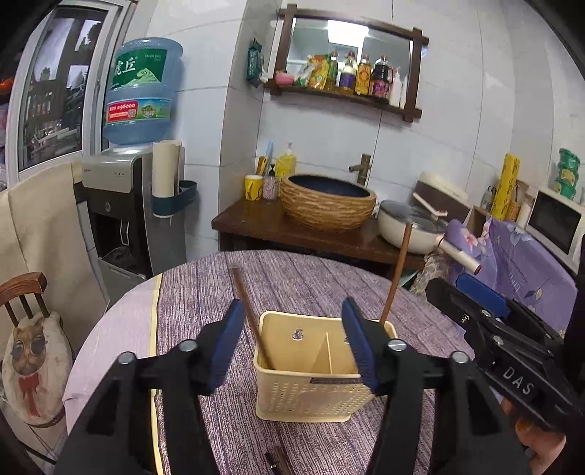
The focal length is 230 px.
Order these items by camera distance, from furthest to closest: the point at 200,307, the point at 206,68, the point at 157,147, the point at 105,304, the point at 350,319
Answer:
the point at 105,304, the point at 206,68, the point at 157,147, the point at 200,307, the point at 350,319

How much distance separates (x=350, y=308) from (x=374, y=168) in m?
1.084

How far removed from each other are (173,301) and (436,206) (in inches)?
39.02

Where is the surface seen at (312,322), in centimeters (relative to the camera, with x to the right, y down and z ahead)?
(2.0, 8.0, 22.3)

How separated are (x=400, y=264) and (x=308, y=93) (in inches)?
39.78

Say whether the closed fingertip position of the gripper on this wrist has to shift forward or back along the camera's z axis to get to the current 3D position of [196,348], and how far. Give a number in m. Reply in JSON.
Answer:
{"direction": "back", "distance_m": 0.058}

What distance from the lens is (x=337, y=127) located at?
0.970 meters

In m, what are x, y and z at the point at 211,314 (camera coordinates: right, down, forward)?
(-0.149, 0.126, 0.379)

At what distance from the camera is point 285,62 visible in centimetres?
82.7

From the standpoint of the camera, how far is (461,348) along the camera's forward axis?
1.188 feet

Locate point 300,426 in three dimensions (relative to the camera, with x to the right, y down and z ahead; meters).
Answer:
(0.009, 0.243, 0.228)

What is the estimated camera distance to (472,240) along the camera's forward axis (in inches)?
25.93

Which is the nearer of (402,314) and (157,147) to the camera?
(402,314)

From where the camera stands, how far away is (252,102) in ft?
2.779

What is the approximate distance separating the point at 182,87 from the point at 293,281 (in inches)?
31.44

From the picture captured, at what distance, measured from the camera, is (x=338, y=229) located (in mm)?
788

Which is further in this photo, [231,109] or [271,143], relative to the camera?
[271,143]

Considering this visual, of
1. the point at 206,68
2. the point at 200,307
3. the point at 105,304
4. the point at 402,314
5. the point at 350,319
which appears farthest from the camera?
the point at 105,304

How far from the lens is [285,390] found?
0.178 meters

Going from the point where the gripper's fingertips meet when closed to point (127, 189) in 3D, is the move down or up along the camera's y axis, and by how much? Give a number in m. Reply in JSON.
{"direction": "up", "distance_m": 0.200}

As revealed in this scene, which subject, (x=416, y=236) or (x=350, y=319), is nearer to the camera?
(x=350, y=319)

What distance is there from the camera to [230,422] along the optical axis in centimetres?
21.8

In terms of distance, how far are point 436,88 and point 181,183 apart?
1.289 m

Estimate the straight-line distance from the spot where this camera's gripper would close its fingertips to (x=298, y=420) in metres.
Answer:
0.224

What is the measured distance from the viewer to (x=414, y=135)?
916 mm

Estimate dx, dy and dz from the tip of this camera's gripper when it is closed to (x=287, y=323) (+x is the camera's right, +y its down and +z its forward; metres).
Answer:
(-0.005, 0.047, 0.093)

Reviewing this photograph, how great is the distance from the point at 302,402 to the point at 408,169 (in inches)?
44.86
